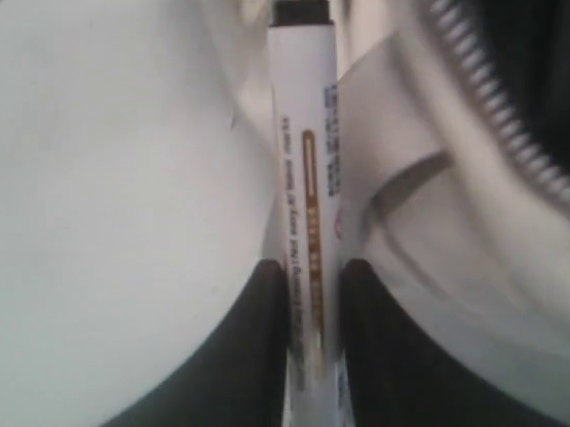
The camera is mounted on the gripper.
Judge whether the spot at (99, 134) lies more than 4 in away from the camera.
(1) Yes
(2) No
(1)
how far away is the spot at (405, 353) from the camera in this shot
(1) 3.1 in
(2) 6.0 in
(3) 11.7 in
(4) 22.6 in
(1)
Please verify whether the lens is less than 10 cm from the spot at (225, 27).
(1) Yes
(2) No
(2)
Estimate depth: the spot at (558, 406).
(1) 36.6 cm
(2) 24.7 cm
(2)
